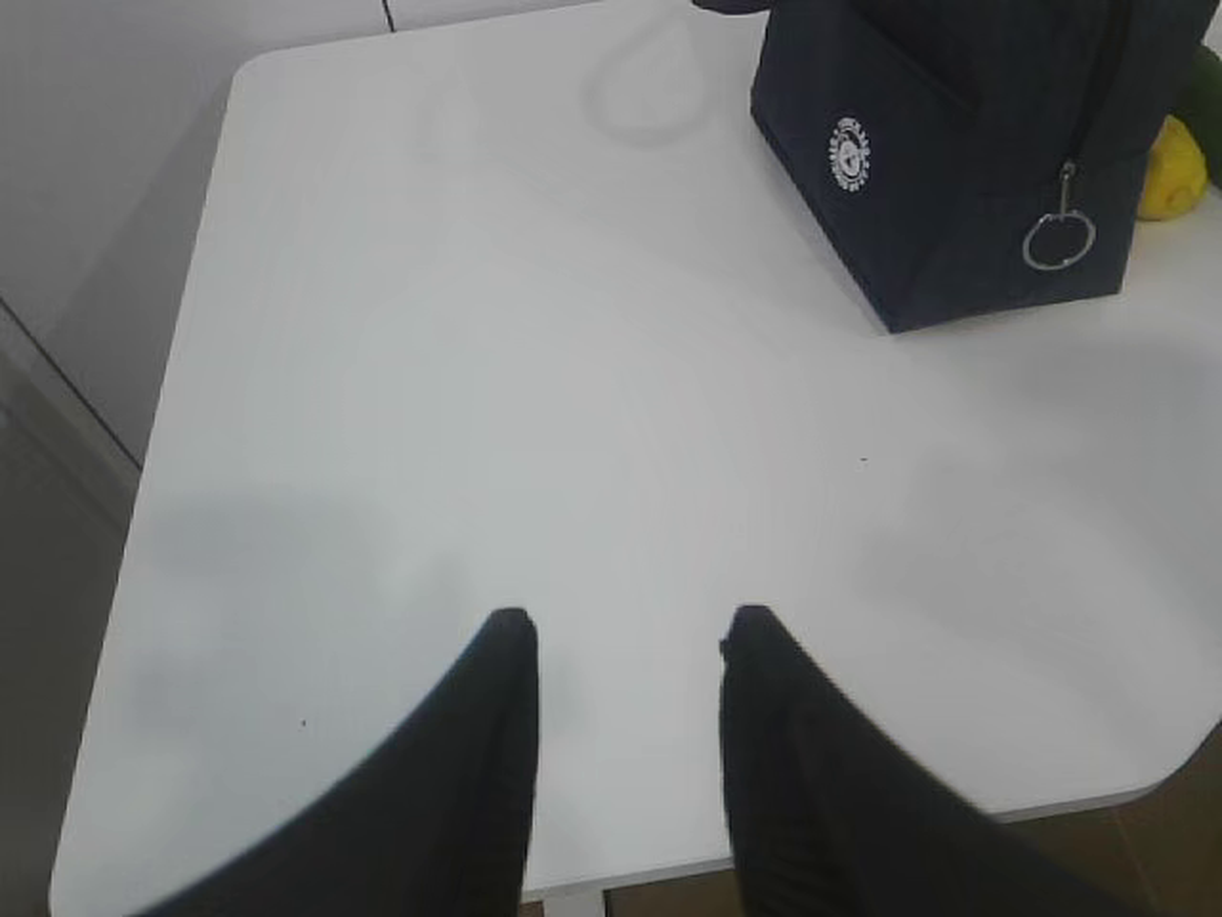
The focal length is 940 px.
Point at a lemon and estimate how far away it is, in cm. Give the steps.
Location: (1177, 176)
Edge pixels: (1168, 218), (1187, 130)
Size in the image = √((1187 - 1168)² + (218 - 130)²) = 90 px
Actual size ≈ 3.9 cm
Distance = focal length × actual size / size in the image = 940 × 3.9 / 90 = 40.7 cm
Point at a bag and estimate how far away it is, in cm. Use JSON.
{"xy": [965, 142], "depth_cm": 34.7}
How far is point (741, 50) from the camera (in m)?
0.558
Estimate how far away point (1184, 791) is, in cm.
29.3
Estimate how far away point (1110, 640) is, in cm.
31.5
